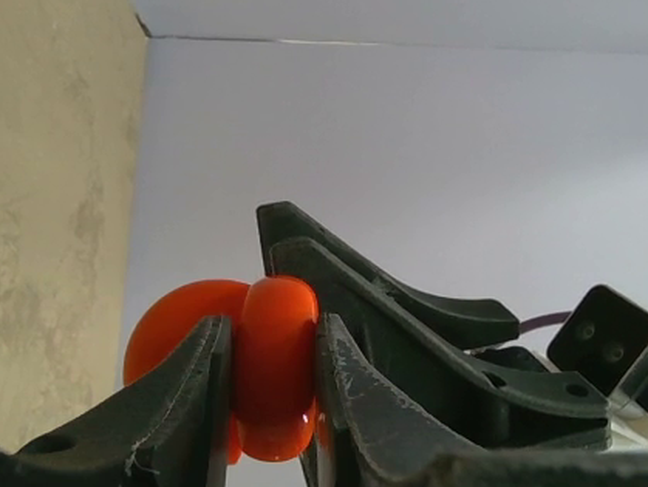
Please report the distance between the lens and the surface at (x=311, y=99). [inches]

34.4 inches.

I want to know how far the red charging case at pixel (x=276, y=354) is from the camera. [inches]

5.4 inches.

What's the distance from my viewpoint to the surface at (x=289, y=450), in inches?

5.6 inches.

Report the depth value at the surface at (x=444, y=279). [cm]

83.6 centimeters.

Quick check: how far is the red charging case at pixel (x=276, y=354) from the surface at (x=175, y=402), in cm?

5.0 centimeters.

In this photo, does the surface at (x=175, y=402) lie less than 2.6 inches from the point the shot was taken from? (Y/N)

N.

